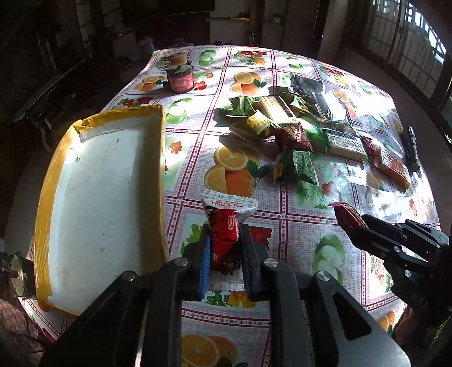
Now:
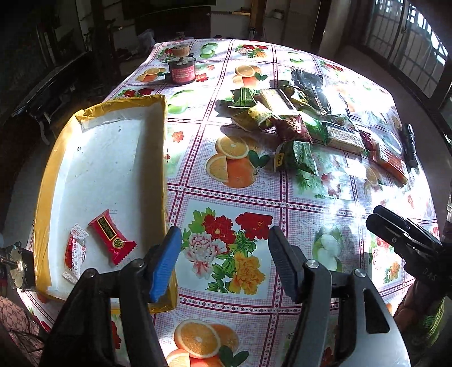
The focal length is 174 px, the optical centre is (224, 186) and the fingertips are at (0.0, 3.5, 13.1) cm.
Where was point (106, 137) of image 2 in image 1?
[104, 148]
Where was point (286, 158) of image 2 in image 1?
[285, 169]
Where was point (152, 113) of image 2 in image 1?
[150, 123]
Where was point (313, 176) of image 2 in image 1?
[313, 186]
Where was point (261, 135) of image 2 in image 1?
[260, 145]
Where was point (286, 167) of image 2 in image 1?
[286, 177]
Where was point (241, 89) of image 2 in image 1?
[240, 97]
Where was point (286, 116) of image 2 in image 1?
[286, 124]
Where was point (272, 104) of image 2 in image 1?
[271, 112]
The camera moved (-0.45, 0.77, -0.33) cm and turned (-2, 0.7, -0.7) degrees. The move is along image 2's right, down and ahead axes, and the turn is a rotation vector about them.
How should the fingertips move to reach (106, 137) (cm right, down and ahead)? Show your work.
Same point in image 1: (104, 148)
Lens distortion: too large to triangulate
Estimated depth ≈ 23.9 cm
Right of the camera ≈ -20.1 cm
Down from the camera ≈ -8.4 cm
Offset = (right, down, depth) - fingertips = (-20.1, -8.4, 23.9) - (0.0, 3.5, 13.1) = (-20.1, -11.9, 10.8) cm
Between the fingers? no
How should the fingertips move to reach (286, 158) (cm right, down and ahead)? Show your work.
Same point in image 1: (285, 169)
Lens distortion: small
Without the rotation = (285, 169) rotated by (2, -0.7, 0.7) degrees = (283, 164)
Disparity in y = 164 - 158 = 6 px, too small to triangulate
Estimated depth ≈ 20.6 cm
Right of the camera ≈ 7.7 cm
Down from the camera ≈ -3.4 cm
Offset = (right, down, depth) - fingertips = (7.7, -3.4, 20.6) - (0.0, 3.5, 13.1) = (7.7, -6.9, 7.5) cm
Between the fingers? no
